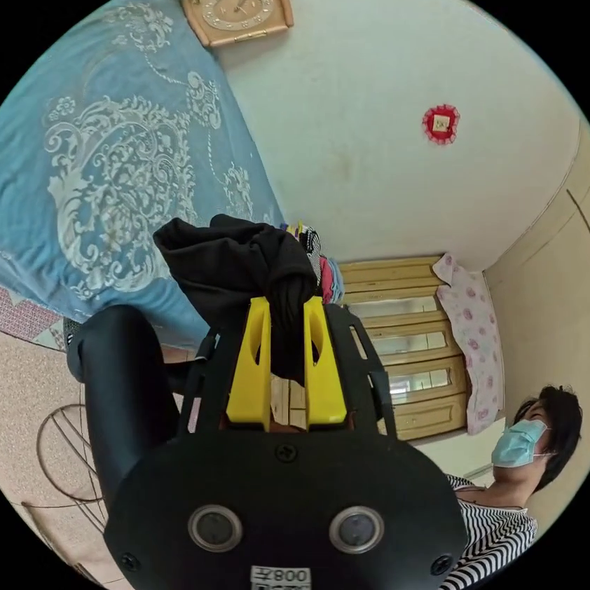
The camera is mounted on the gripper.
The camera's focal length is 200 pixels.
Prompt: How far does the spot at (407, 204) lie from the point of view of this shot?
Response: 110.3 cm

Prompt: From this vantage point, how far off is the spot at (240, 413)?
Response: 6.0 cm

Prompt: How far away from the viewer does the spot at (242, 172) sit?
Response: 61.6 cm

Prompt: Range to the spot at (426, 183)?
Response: 93.1 cm

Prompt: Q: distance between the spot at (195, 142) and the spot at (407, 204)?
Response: 124.5 cm

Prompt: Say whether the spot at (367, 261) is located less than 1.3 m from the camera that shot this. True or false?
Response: False

